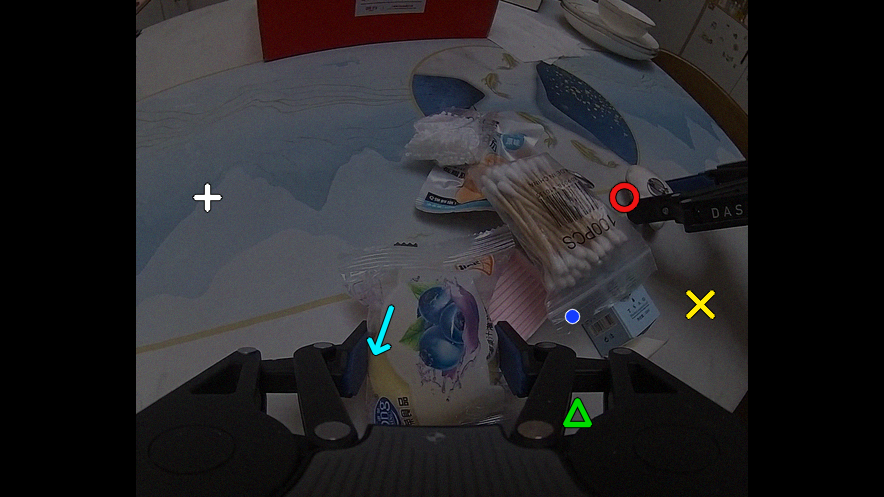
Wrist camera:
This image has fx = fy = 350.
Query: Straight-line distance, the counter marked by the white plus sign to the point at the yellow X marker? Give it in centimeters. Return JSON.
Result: {"estimate_cm": 38.2}
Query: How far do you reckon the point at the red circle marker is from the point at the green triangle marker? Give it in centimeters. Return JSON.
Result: {"estimate_cm": 18.8}
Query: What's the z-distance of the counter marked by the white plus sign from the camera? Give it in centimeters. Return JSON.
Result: {"estimate_cm": 19.8}
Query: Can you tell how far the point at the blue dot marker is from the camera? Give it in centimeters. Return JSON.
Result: {"estimate_cm": 15.8}
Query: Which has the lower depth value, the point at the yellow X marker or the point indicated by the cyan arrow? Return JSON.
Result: {"estimate": "point indicated by the cyan arrow"}
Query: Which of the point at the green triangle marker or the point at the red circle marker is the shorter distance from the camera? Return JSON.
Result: {"estimate": "point at the green triangle marker"}
